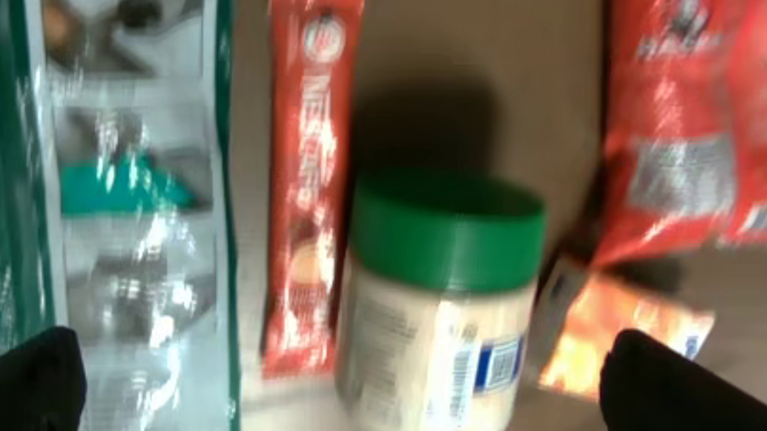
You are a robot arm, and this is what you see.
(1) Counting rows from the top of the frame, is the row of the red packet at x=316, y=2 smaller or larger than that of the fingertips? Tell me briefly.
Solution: The row number is smaller for the red packet at x=316, y=2.
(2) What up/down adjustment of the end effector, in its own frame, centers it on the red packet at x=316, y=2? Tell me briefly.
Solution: Move the gripper 0.9 inches up.
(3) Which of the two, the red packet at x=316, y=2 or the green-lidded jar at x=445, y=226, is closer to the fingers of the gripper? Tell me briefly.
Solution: the green-lidded jar
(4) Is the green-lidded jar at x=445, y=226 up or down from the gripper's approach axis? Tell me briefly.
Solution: Move the gripper down.
